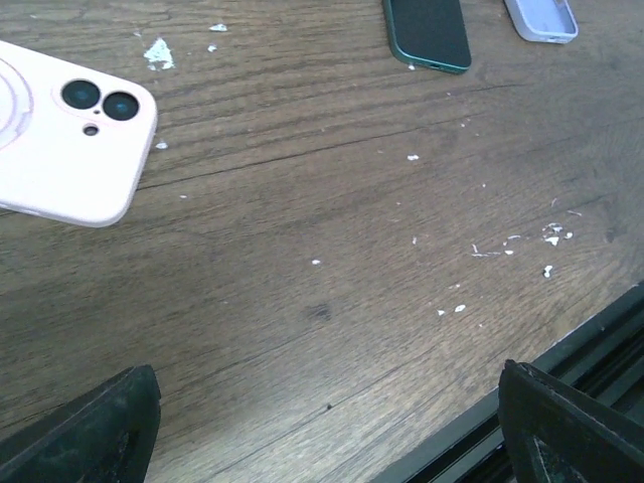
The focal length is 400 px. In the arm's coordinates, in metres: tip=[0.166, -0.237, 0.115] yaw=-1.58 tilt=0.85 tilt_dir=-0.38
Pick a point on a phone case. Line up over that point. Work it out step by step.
Phone case: pixel (541, 20)
Going straight down, the gripper lands at: (243, 387)
Offset right in the image ≈ 0.263 m
Offset up in the image ≈ 0.328 m
Image right, in the arm's axes = (cos(yaw), sin(yaw)) = (cos(-1.58), sin(-1.58)) = (-0.009, -1.000)
Image up, in the arm's axes = (-sin(yaw), cos(yaw)) = (1.000, -0.009)
Move = offset right × image right + offset up × image up = 0.263 × (-0.009, -1.000) + 0.328 × (1.000, -0.009) = (0.326, -0.266) m
New position = tip + move = (0.166, -0.237) + (0.326, -0.266) = (0.492, -0.503) m
Distance to move = √(0.326² + (-0.266)²) = 0.421 m
Lined up already (within 0.02 m)? 0.421 ≥ 0.02, so no
